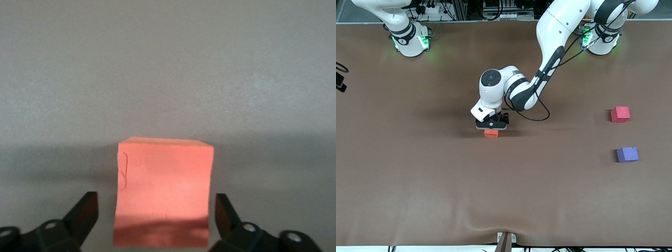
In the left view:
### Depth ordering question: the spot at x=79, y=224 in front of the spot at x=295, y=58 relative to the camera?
yes

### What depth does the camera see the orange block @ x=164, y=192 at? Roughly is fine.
5 inches

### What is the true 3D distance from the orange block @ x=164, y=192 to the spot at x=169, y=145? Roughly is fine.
1 inch

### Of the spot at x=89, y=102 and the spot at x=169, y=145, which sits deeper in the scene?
the spot at x=89, y=102

